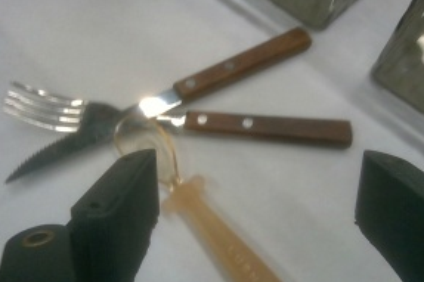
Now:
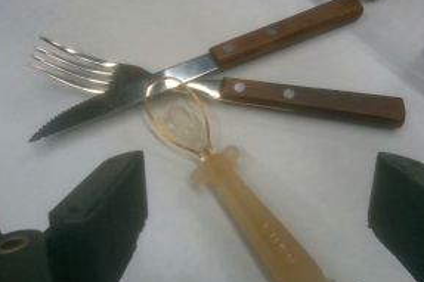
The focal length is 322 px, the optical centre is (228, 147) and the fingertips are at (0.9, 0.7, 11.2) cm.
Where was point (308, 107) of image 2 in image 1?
[265, 134]
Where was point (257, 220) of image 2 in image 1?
[223, 243]
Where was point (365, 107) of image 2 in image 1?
[316, 131]
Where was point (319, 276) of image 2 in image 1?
out of view
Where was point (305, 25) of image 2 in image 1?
[260, 58]
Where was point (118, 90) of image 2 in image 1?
[89, 128]
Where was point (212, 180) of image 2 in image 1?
[180, 208]
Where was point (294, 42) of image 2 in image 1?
[251, 73]
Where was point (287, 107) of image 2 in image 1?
[246, 135]
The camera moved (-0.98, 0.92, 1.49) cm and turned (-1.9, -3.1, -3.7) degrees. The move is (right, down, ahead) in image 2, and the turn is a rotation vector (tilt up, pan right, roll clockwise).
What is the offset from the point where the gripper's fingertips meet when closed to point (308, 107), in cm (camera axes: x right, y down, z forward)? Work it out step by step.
Same point in image 1: (265, 134)
Lens distortion: small
With the camera's turn undone = (265, 134) rotated by (1.9, 3.1, 3.7) degrees = (284, 126)
Disparity in x = 284 - 308 = -24 px
Pixels from centre = 284 - 228 = 56 px
Depth = (focal length * move right - pixels from centre * move ahead) / disparity = (322 * (-0.98) - 56 * 1.49) / (-24) = (-315.56 - 83.44) / (-24) = -399 / (-24) = 16.6 cm
Right of the camera = (x - centre x) * depth / focal length = (308 - 228) * 16.6 / 322 = 4.1 cm
Down from the camera = (y - centre y) * depth / focal length = (107 - 147) * 16.6 / 322 = -2.1 cm
From the fingertips = (right, down, depth) - fingertips = (4.1, -2.1, 16.6) - (0.9, 0.7, 11.2) = (3.2, -2.8, 5.4) cm
Between the fingers? no
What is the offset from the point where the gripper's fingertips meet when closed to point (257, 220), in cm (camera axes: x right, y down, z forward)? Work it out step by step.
Same point in image 1: (223, 243)
Lens distortion: small
With the camera's turn undone = (223, 243) rotated by (1.9, 3.1, 3.7) degrees = (235, 232)
Disparity in x = 235 - 257 = -22 px
Pixels from centre = 235 - 228 = 7 px
Depth = (focal length * move right - pixels from centre * move ahead) / disparity = (322 * (-0.98) - 7 * 1.49) / (-22) = (-315.56 - 10.43) / (-22) = -325.99 / (-22) = 14.8 cm
Right of the camera = (x - centre x) * depth / focal length = (257 - 228) * 14.8 / 322 = 1.3 cm
Down from the camera = (y - centre y) * depth / focal length = (220 - 147) * 14.8 / 322 = 3.4 cm
From the fingertips = (right, down, depth) - fingertips = (1.3, 3.4, 14.8) - (0.9, 0.7, 11.2) = (0.4, 2.7, 3.6) cm
Between the fingers? no
